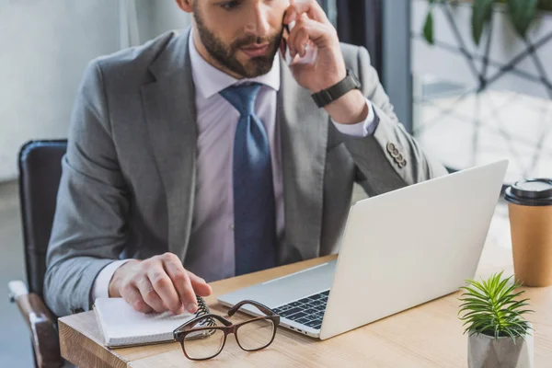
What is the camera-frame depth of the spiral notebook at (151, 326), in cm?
185.9
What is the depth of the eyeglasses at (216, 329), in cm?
181.6
